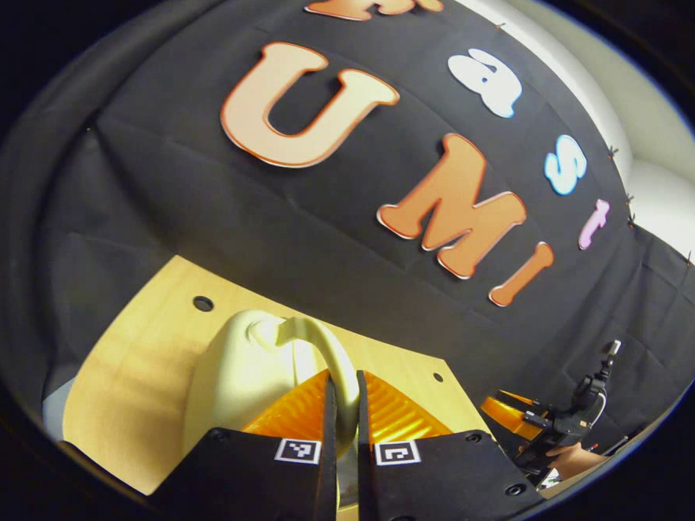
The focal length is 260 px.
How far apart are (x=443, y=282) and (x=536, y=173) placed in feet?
1.667

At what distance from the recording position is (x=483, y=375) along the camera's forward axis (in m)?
0.868

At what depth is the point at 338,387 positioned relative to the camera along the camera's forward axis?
11.4 centimetres

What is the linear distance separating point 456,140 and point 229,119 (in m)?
0.514

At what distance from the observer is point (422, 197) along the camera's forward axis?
58.5 cm

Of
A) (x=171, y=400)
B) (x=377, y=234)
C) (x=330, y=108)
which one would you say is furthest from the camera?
(x=377, y=234)

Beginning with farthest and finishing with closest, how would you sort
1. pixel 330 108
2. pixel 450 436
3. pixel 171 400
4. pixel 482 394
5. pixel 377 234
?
pixel 482 394
pixel 377 234
pixel 330 108
pixel 171 400
pixel 450 436

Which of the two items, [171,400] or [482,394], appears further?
[482,394]

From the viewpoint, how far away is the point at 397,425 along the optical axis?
81 mm

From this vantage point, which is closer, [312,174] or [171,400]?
[171,400]

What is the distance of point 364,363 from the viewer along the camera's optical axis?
79.6 cm

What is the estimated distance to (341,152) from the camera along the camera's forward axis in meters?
0.499

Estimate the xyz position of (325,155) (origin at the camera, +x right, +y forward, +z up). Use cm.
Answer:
(-4.7, 49.7, 25.6)

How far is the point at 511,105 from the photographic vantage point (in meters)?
0.436

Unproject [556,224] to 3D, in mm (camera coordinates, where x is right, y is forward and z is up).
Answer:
(775, 687, 156)

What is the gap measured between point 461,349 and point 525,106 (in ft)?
3.303

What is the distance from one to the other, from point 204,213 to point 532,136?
908 millimetres

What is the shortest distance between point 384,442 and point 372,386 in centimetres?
5.2

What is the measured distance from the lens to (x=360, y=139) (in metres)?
0.487

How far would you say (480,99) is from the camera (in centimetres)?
43.5

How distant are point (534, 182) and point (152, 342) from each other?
3.664 feet

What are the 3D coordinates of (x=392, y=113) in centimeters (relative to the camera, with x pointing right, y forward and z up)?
(9.7, 45.7, 36.4)

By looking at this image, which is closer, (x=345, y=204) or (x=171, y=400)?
(x=171, y=400)
